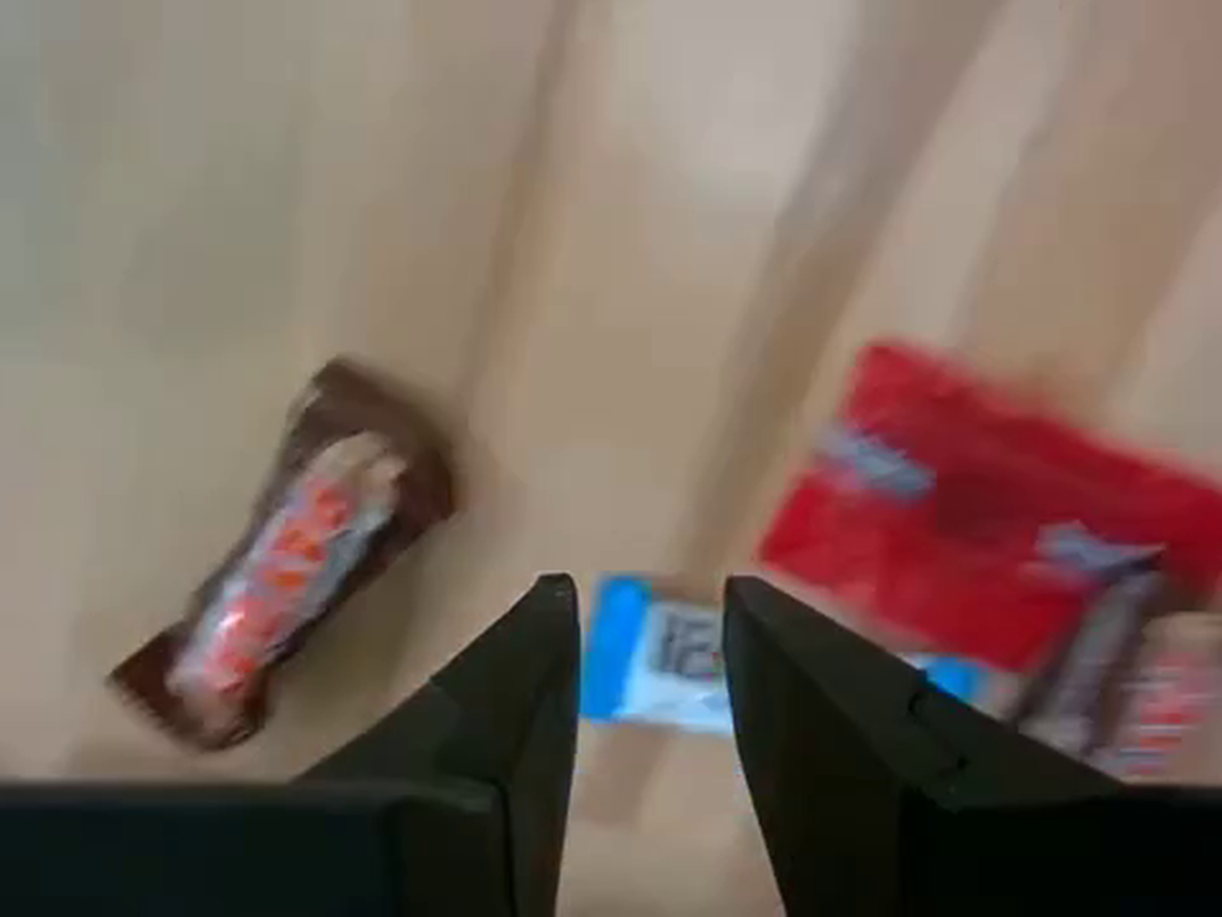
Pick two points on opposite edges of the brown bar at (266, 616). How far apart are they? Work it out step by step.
Physical span ≈ 9.4 cm
Opposite edges: (181, 742), (412, 400)
Span in the image = √((412 − 181)² + (742 − 400)²) = 413 px
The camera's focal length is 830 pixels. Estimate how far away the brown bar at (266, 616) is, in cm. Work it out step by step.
Depth = focal length × physical span / span in the image = 830 × 9.4 / 413 = 18.9 cm
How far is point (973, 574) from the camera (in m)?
0.200
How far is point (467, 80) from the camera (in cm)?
16.6
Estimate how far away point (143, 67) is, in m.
0.164
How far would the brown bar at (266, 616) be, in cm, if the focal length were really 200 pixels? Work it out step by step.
Depth = focal length × physical span / span in the image = 200 × 9.4 / 413 = 4.6 cm
